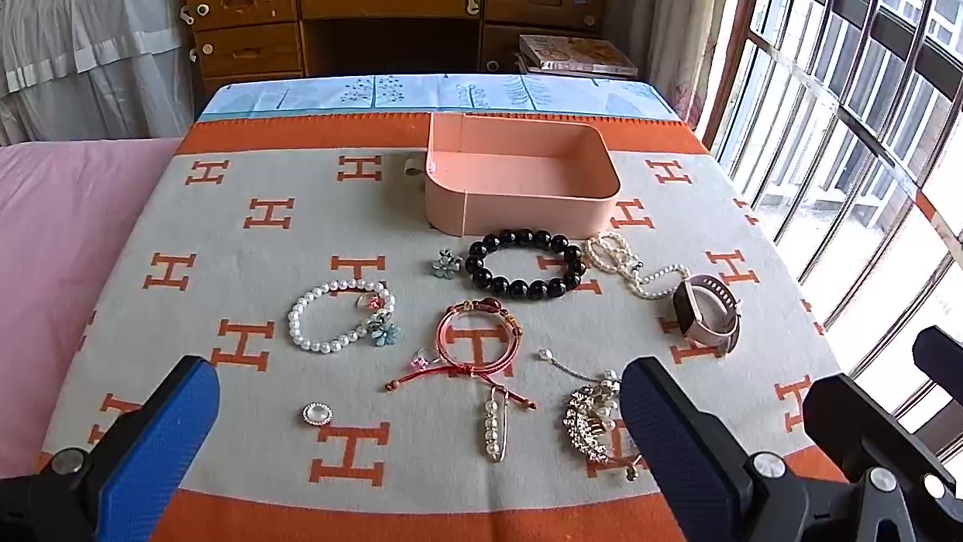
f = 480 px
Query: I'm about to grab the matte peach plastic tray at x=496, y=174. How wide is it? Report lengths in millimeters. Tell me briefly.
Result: Probably around 192 mm.
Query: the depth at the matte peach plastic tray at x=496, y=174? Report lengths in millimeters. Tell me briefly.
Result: 477 mm or so.
